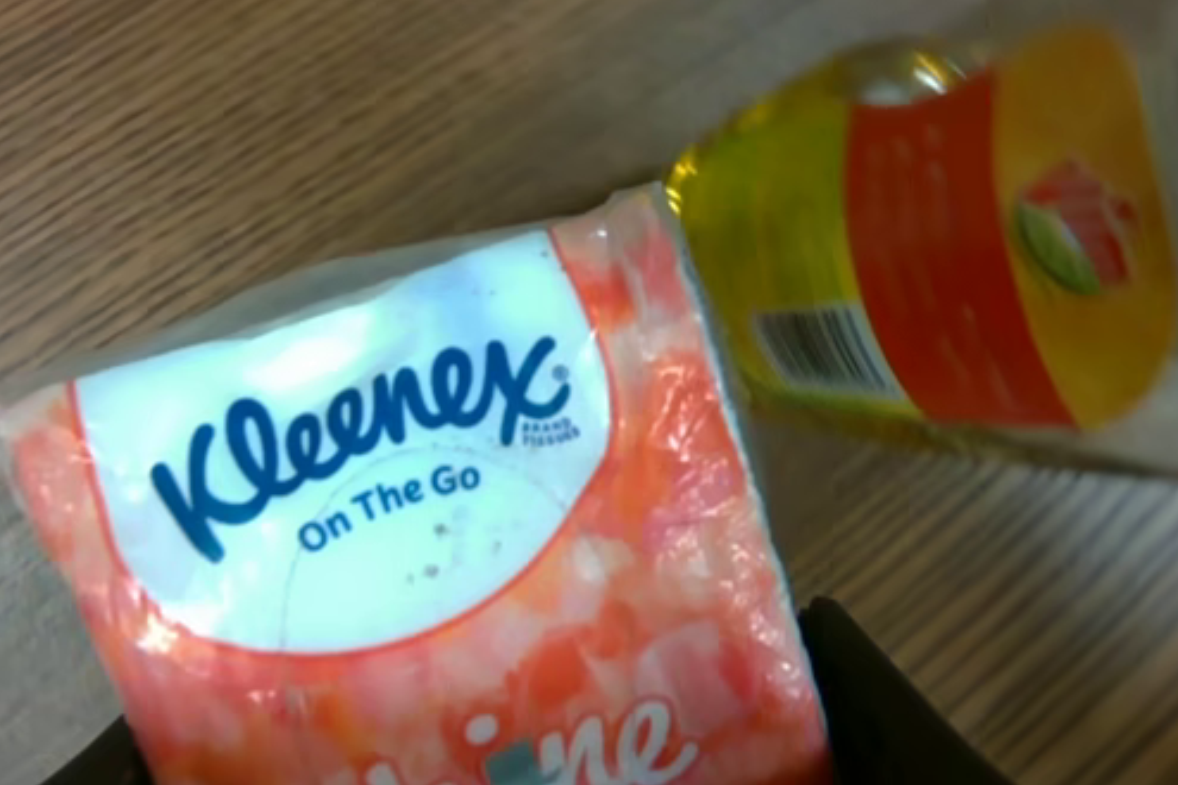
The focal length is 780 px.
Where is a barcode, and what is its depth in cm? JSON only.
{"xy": [822, 343], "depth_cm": 11.9}
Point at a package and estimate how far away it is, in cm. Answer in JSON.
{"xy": [393, 500], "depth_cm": 5.5}
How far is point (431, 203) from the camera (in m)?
0.166
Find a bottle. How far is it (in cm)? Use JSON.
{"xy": [986, 215], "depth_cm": 8.1}
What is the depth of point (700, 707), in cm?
6.1
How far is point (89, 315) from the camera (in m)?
0.152
